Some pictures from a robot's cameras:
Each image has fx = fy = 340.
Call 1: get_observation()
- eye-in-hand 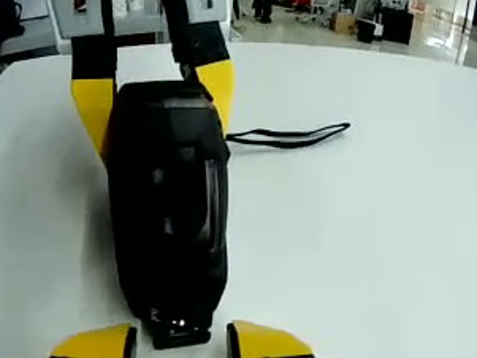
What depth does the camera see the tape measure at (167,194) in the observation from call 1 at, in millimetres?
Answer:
About 115 mm.
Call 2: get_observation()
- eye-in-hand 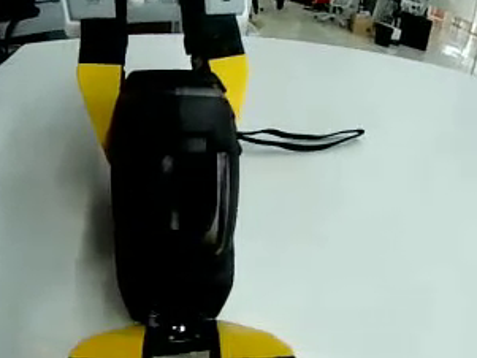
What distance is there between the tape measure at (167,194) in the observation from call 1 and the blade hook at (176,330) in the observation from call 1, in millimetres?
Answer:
I get 59 mm.
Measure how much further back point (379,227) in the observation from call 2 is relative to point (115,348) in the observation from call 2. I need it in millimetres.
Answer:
120 mm more distance.
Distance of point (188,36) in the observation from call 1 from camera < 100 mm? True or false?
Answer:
False
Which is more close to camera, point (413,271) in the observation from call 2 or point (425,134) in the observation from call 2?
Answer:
Point (413,271) in the observation from call 2 is closer.
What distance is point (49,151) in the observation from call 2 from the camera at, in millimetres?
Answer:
Roughly 216 mm.
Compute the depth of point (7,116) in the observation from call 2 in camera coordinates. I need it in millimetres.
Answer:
Somewhere near 246 mm.
